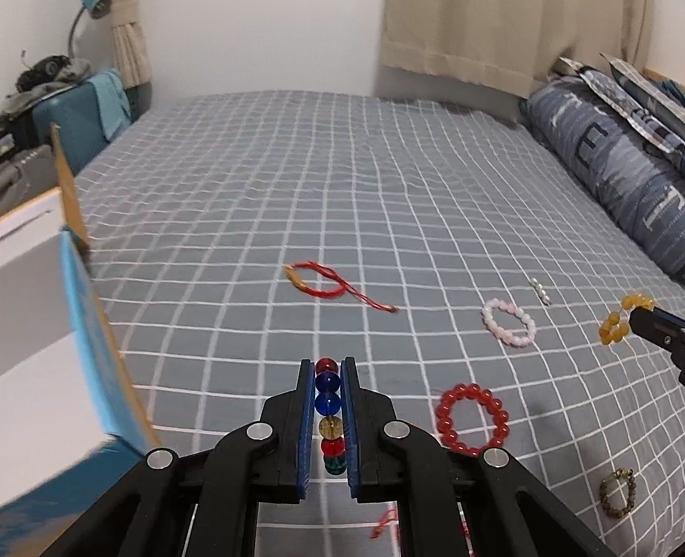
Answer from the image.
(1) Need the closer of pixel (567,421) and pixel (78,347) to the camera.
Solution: pixel (78,347)
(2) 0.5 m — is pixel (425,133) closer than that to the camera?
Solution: No
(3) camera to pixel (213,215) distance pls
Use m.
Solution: 0.480
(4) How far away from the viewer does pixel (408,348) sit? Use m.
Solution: 0.308
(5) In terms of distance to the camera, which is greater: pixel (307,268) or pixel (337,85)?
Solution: pixel (337,85)
